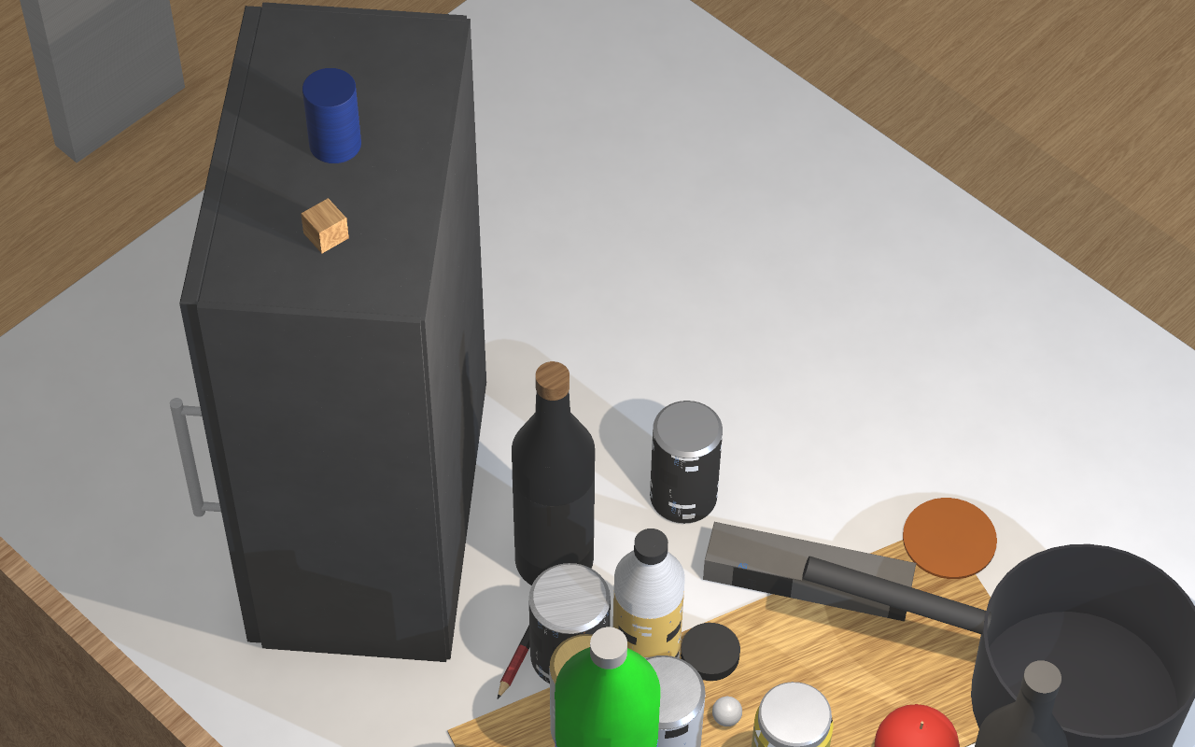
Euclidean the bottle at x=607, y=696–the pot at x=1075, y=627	56 cm
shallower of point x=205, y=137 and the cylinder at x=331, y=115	the cylinder at x=331, y=115
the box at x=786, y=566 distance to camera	246 cm
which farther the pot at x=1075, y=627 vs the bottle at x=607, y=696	the pot
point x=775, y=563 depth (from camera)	246 cm
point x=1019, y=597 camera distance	242 cm
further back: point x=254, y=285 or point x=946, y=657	point x=946, y=657
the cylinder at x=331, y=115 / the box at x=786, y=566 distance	68 cm
